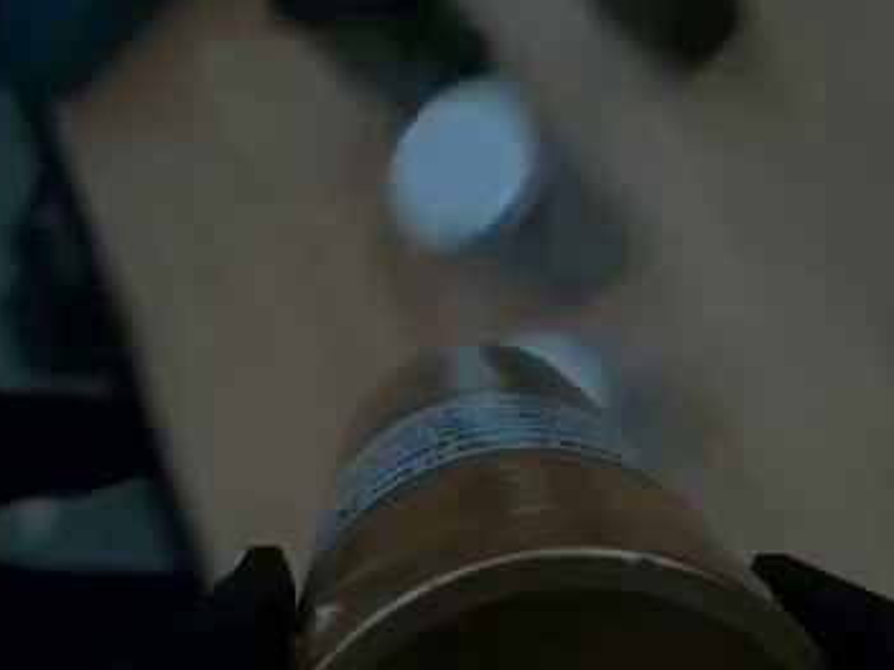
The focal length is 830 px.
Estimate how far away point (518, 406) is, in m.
0.110
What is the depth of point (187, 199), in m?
0.433
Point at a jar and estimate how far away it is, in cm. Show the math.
Pixel: (551, 668)
Edges: (304, 620), (793, 620)
Span in pixels = 793 - 304 = 489 px
Actual span ~ 4.7 cm
Distance = focal length * actual span / span in pixels = 830 * 4.7 / 489 = 8.0 cm
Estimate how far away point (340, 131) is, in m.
0.394
